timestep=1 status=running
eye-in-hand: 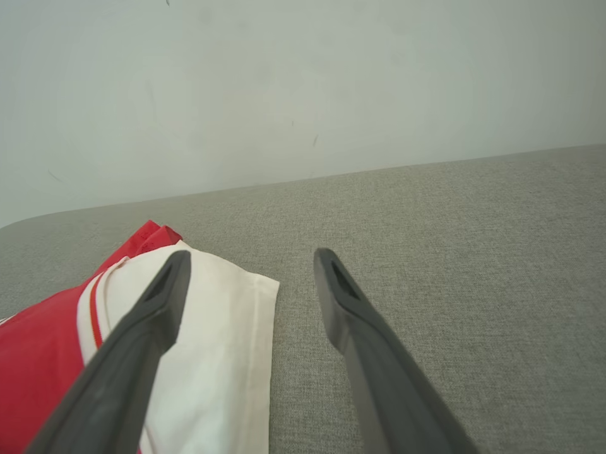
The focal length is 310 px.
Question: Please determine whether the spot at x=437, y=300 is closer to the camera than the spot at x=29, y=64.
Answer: Yes

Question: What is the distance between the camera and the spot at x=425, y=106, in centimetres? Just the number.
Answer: 45.2

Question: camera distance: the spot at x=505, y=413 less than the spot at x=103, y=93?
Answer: Yes

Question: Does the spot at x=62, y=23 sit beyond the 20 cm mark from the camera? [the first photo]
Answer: Yes

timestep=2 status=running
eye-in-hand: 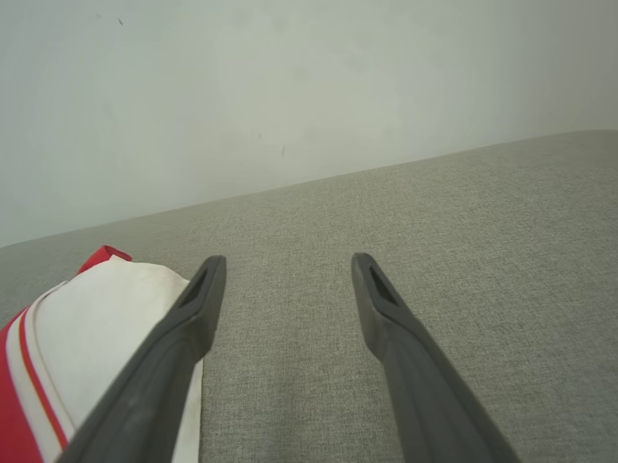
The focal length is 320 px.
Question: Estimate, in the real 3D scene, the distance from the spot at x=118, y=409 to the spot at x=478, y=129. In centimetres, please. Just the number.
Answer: 54.1

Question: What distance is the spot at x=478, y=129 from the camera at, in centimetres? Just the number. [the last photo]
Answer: 47.4

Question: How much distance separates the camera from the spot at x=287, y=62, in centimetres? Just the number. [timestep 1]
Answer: 43.3

